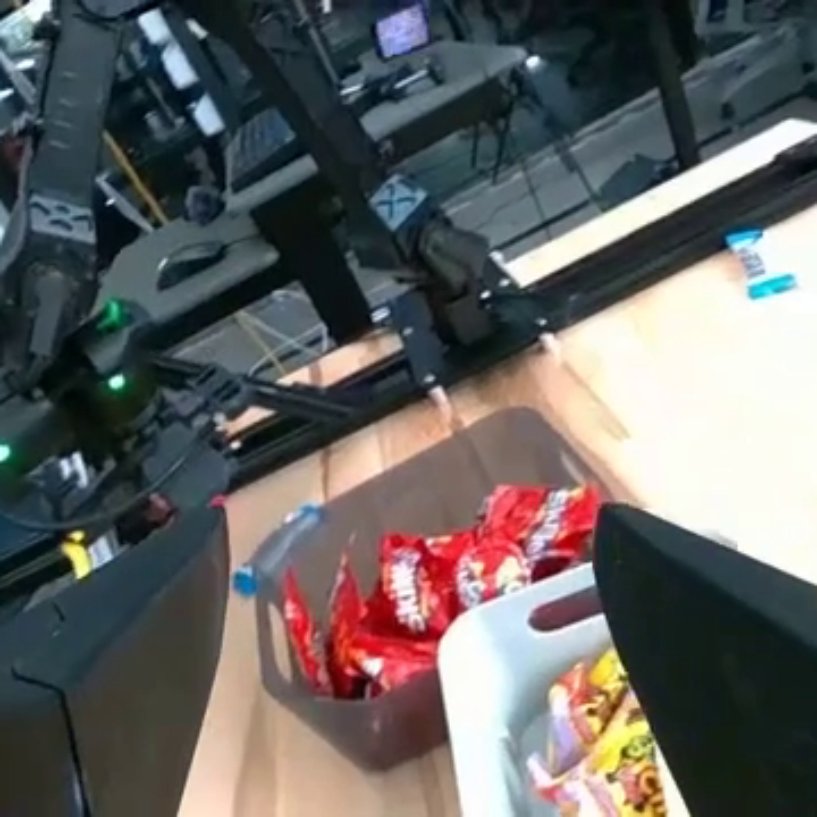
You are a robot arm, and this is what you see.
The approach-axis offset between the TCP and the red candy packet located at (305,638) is 24.1 cm.
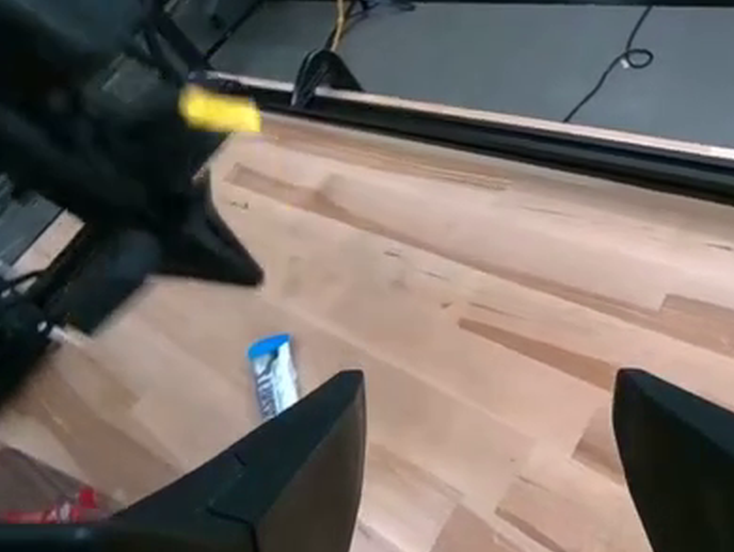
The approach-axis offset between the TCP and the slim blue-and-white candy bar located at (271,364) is 30.9 cm.
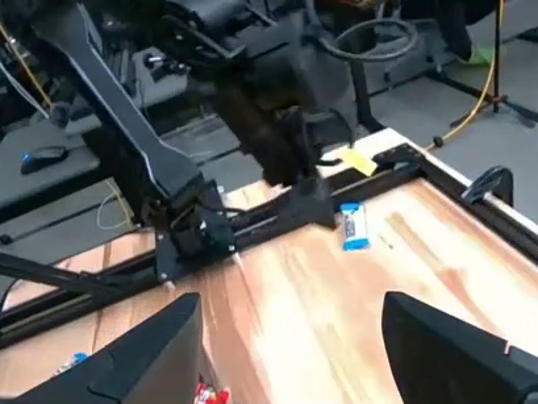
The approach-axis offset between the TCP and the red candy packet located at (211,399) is 21.7 cm.
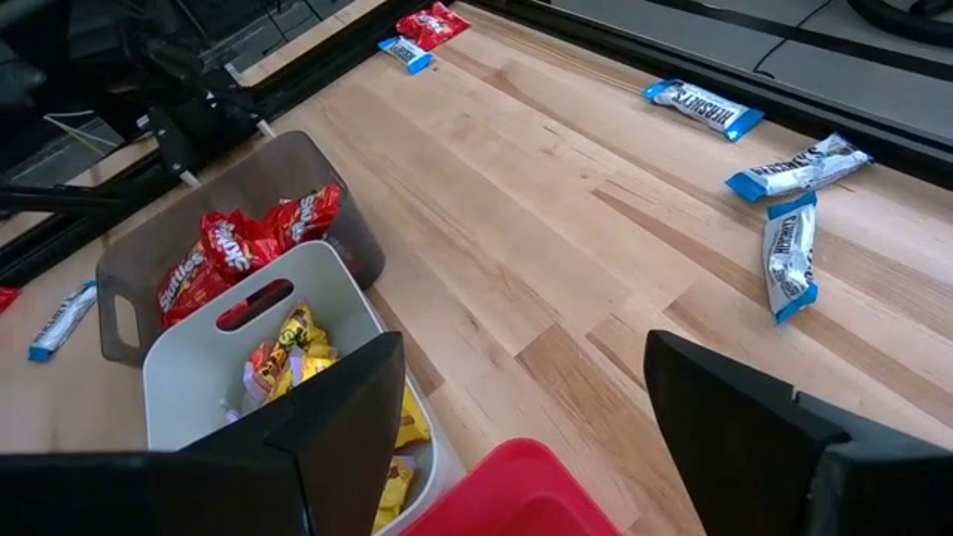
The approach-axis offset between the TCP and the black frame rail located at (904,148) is 22.4 cm.
